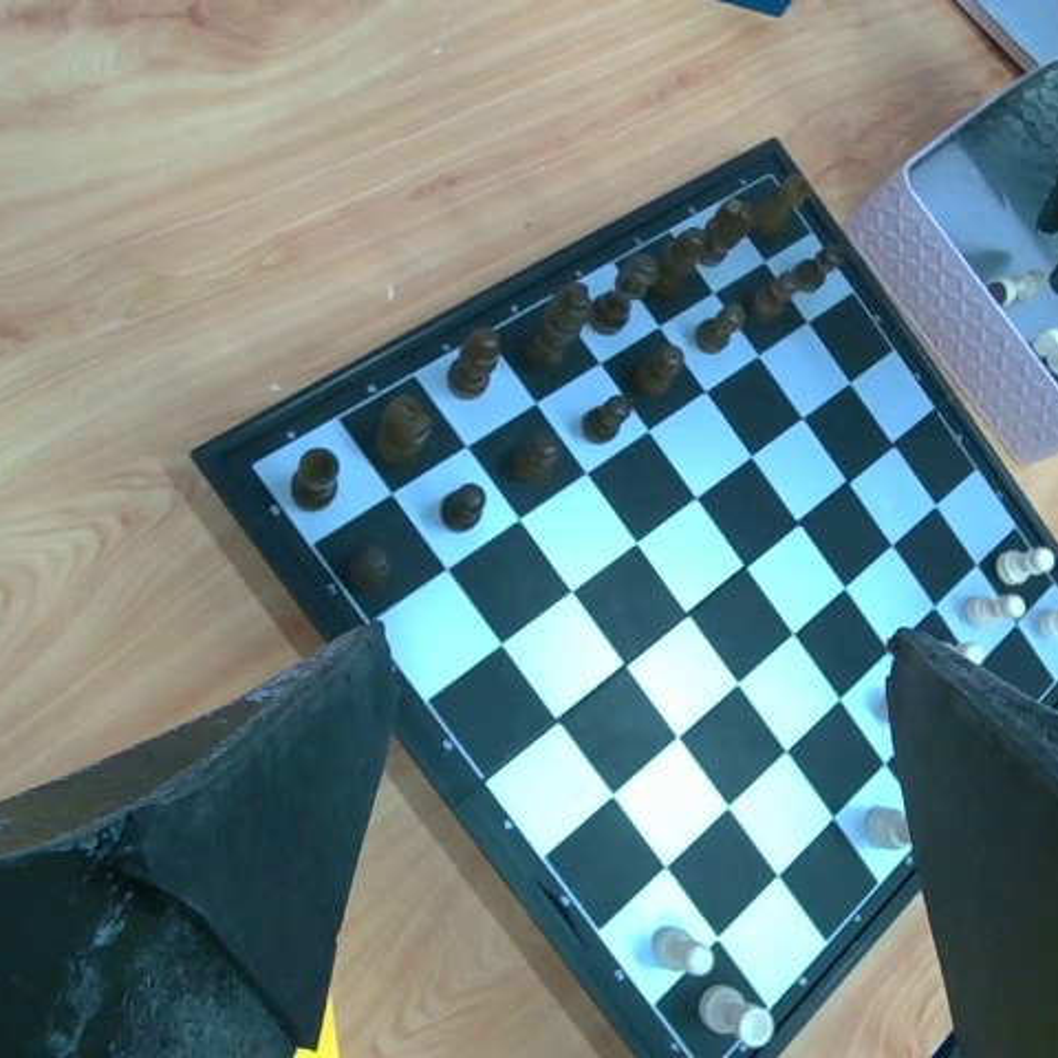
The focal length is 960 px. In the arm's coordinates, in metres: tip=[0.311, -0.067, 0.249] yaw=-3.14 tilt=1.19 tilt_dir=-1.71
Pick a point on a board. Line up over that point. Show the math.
Board: pixel (642, 629)
Going straight down, the gripper lands at: (434, 739)
Gap right in the image ≈ 0.081 m
Gap up in the image ≈ 0.047 m
Image right, in the arm's axes = (cos(yaw), sin(yaw)) = (cos(-3.14), sin(-3.14)) = (-1.000, -0.002)
Image up, in the arm's axes = (-sin(yaw), cos(yaw)) = (0.002, -1.000)
Move = gap right · image right + gap up · image up = 0.081 · (-1.000, -0.002) + 0.047 · (0.002, -1.000) = (-0.081, -0.047) m
Goal = tip + move = (0.311, -0.067) + (-0.081, -0.047) = (0.230, -0.114) m
Length of the move = √((-0.081)² + (-0.047)²) = 0.094 m
Lined up before moving (within 0.02 m)? 0.094 ≥ 0.02, so no
